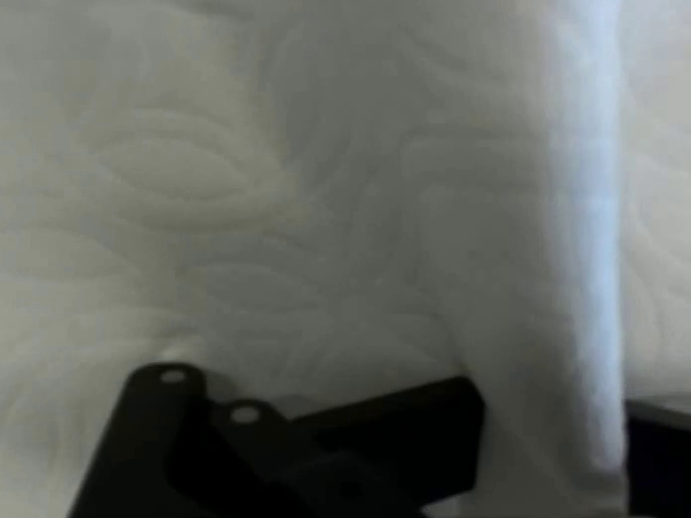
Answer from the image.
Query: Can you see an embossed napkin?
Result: Yes
